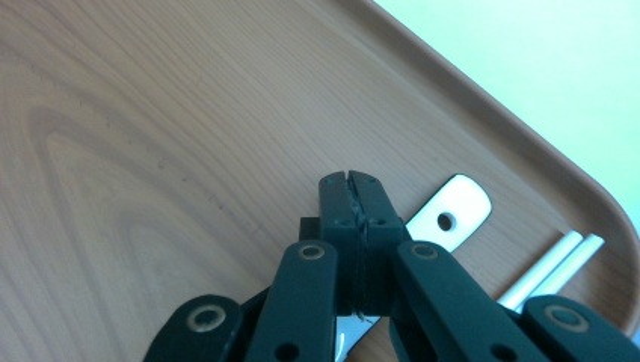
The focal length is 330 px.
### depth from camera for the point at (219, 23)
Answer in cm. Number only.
13.8

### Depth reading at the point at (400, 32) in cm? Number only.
12.1

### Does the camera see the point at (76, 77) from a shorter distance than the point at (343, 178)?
No.

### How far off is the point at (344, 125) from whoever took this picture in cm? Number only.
12.3

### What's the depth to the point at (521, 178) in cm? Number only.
11.2

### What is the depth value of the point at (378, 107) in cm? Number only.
12.3

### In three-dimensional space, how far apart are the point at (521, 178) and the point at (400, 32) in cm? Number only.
6.8

